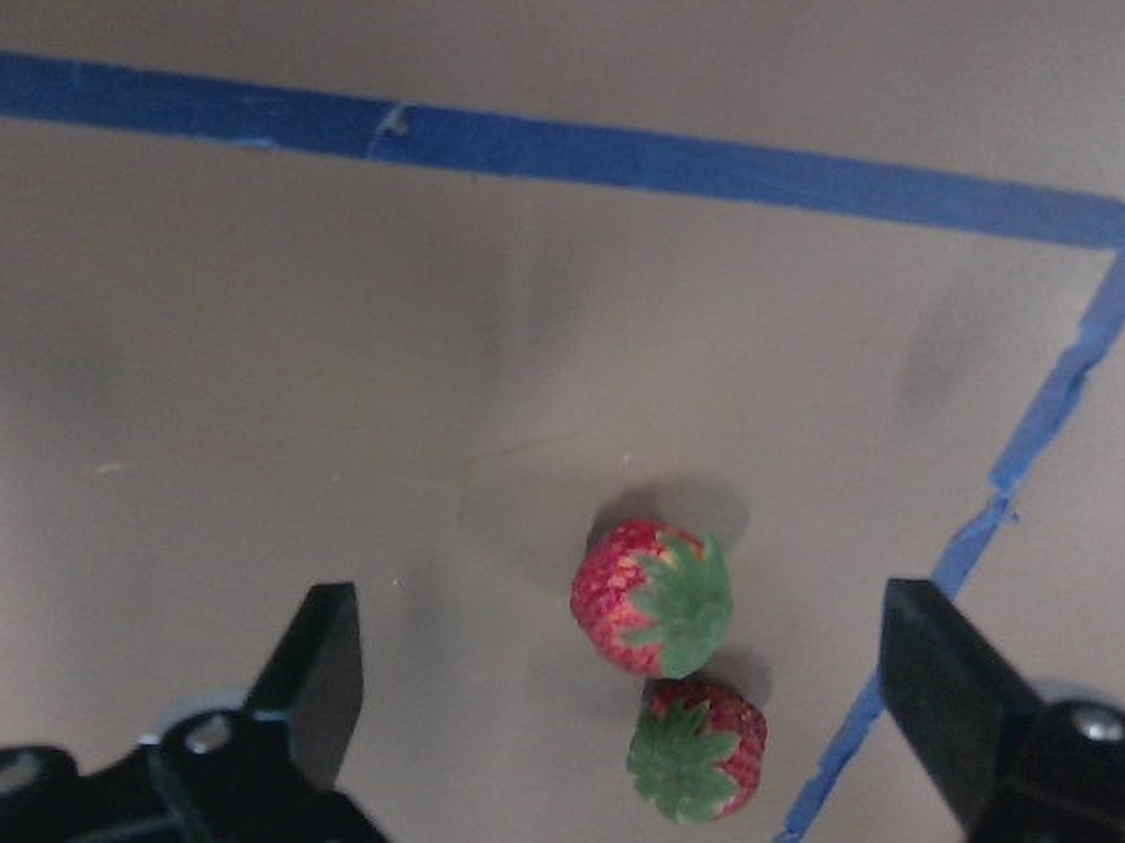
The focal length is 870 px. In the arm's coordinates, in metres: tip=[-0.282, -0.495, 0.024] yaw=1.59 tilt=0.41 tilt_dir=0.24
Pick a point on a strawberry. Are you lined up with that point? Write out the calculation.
Strawberry: at (649, 600)
Spot straight below the gripper: (607, 551)
Error right in the picture ≈ 0.007 m
Error up in the picture ≈ -0.005 m
Picture right, in the arm's axes = (cos(yaw), sin(yaw)) = (cos(1.59), sin(1.59)) = (-0.019, 1.000)
Picture up, in the arm's axes = (-sin(yaw), cos(yaw)) = (-1.000, -0.019)
Move = error right * picture right + error up * picture up = 0.007 * (-0.019, 1.000) + (-0.005) * (-1.000, -0.019) = (0.005, 0.007) m
Target = tip + move = (-0.282, -0.495) + (0.005, 0.007) = (-0.277, -0.488) m
Distance to move = sqrt(0.005^2 + 0.007^2) = 0.009 m
Lined up (within 0.02 m)? 0.009 < 0.02, so yes
